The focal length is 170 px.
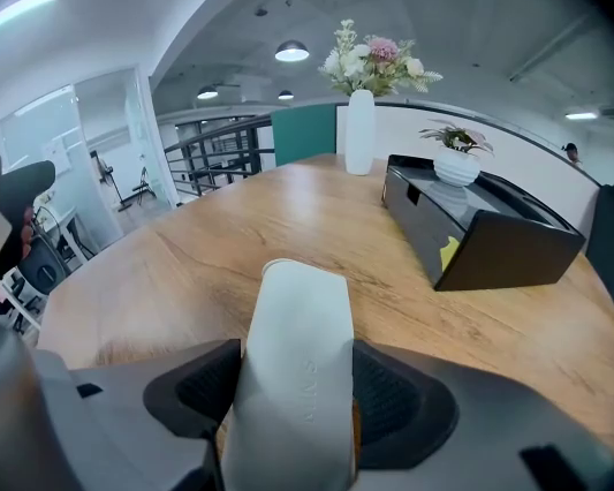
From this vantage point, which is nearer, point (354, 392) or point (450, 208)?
point (354, 392)

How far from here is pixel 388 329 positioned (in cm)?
11.4

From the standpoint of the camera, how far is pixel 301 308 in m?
0.10

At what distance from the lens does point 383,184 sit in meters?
0.37

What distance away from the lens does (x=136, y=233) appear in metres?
0.26

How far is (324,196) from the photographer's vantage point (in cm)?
31.4

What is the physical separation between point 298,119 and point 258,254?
2.870 ft

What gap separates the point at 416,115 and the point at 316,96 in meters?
5.28

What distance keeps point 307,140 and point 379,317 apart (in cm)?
90.2

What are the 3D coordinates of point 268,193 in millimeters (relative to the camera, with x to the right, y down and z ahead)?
(-77, -109, 347)

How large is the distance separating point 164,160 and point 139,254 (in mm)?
2908

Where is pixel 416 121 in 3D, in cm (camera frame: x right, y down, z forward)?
(39.2, -44.3, 50.0)

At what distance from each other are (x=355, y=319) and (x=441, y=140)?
0.23 metres

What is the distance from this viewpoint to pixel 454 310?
0.391 ft

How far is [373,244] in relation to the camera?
0.20 metres

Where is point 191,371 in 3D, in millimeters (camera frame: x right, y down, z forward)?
(-42, 46, 47)

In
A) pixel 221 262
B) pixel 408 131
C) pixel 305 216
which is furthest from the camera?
pixel 408 131

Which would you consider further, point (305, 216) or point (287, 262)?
point (305, 216)

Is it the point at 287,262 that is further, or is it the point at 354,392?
the point at 287,262

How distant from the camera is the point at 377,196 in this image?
31.1 centimetres

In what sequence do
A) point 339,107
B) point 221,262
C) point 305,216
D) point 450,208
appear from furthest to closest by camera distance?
point 339,107, point 305,216, point 221,262, point 450,208

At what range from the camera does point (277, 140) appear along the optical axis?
925mm

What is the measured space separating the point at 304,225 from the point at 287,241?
4.1 cm
